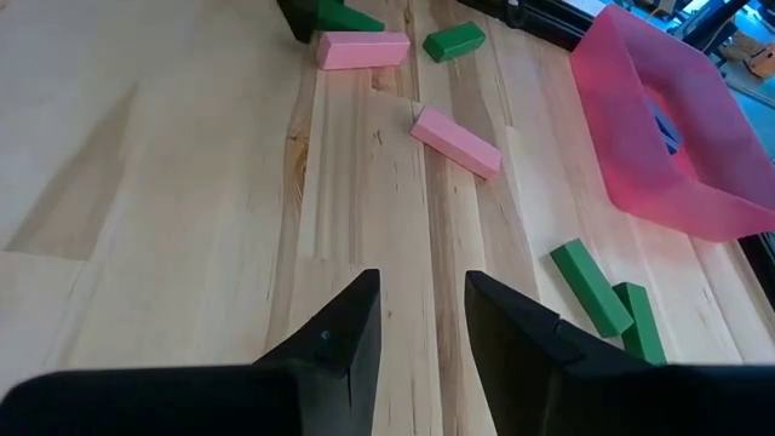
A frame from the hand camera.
Input: Measuring the green block at x=612, y=320's sideways offset from the gripper along the camera's right-to-left axis, is it negative or positive?
A. positive
B. negative
Output: B.
Input: Making a two-panel strip of the pink block at x=455, y=143 and the green block at x=612, y=320 arranged as they are in the photo, which panel goes on the right, the pink block at x=455, y=143 or the green block at x=612, y=320?
A. the pink block
B. the green block
Output: B.
